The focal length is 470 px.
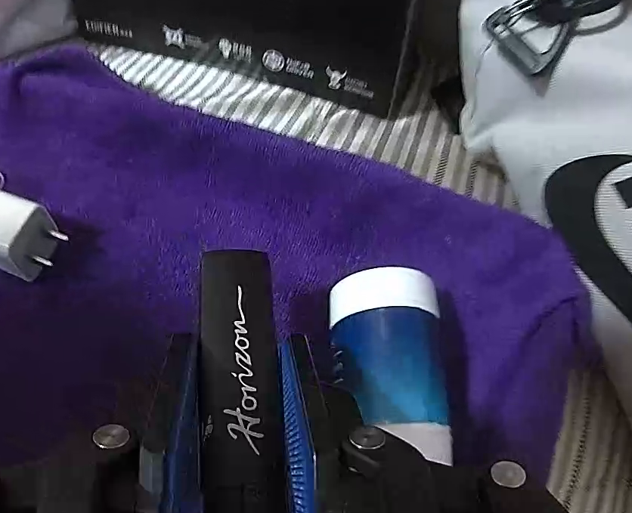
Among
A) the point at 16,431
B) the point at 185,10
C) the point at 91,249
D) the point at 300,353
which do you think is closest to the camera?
the point at 300,353

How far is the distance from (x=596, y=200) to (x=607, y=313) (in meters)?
0.038

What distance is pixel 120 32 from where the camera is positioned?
24.2cm

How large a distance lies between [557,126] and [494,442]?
0.108m

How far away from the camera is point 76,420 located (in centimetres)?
13.7

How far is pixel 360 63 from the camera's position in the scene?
0.209 m

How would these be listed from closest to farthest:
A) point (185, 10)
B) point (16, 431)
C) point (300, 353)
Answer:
point (300, 353)
point (16, 431)
point (185, 10)

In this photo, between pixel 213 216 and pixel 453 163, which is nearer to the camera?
pixel 213 216

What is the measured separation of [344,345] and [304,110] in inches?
5.53

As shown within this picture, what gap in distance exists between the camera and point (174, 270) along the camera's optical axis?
170mm

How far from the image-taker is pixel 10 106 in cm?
18.4

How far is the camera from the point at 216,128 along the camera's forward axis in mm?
170

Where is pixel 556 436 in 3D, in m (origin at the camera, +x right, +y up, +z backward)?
(0.074, -0.054, -0.119)

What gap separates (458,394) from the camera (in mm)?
147

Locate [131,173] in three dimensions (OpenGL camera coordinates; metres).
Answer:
(-0.078, 0.036, -0.186)

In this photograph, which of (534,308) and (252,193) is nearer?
(534,308)

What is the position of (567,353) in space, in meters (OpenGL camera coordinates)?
(0.082, -0.032, -0.133)

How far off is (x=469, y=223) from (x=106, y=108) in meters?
0.153

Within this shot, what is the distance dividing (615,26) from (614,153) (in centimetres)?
4.7

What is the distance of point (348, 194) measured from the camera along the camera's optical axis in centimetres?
16.6

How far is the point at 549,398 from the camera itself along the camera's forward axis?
0.127m

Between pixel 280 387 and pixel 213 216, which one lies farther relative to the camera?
pixel 213 216

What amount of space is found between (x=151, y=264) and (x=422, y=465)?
0.426 ft
